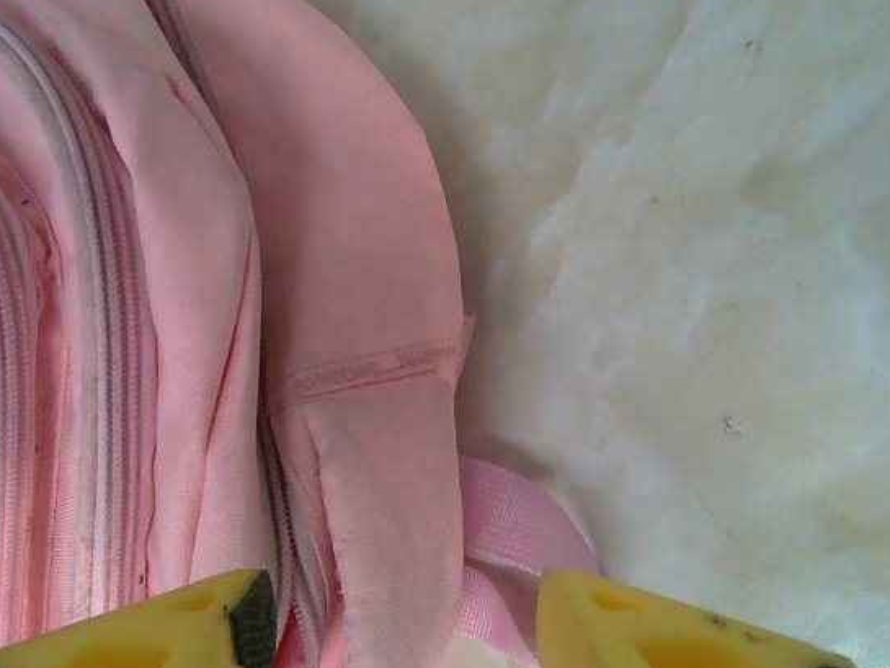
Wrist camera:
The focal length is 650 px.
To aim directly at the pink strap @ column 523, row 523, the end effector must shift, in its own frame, down.
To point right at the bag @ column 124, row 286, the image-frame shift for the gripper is up.
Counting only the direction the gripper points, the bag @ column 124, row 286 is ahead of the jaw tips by 7.0 cm.
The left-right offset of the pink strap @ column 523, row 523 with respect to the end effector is 3.3 cm right.
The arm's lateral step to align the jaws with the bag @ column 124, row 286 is 6.3 cm left.
